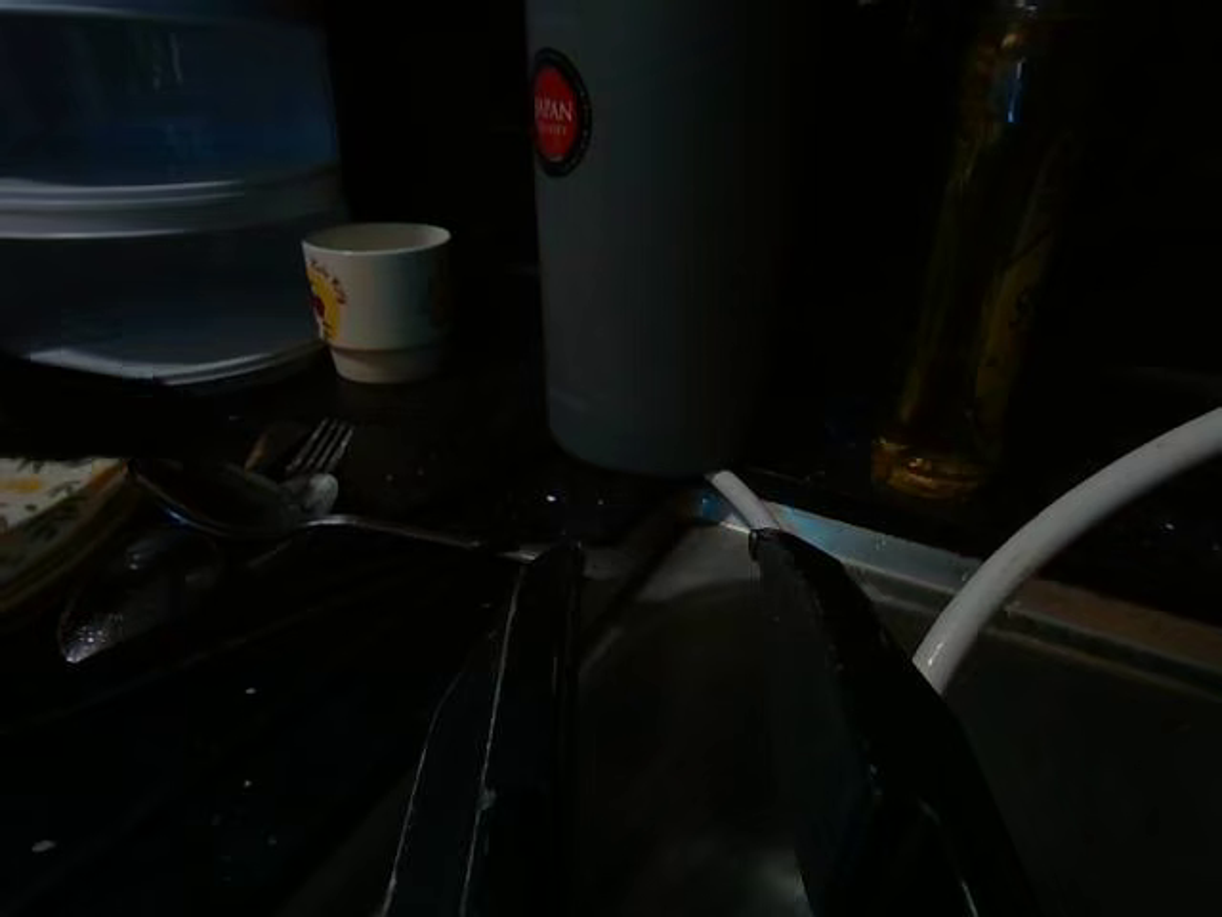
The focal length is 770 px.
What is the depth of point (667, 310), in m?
0.320
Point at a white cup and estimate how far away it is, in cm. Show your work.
Position in the image: (379, 276)
Endpoints: (314, 303), (449, 303)
Apparent span = 449 - 314 = 135 px
Actual span: about 7.3 cm
Depth = focal length * actual span / apparent span = 770 * 7.3 / 135 = 41.6 cm
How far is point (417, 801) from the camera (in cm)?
6.6
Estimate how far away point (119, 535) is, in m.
0.273
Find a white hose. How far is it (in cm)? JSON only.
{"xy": [1190, 444], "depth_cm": 20.2}
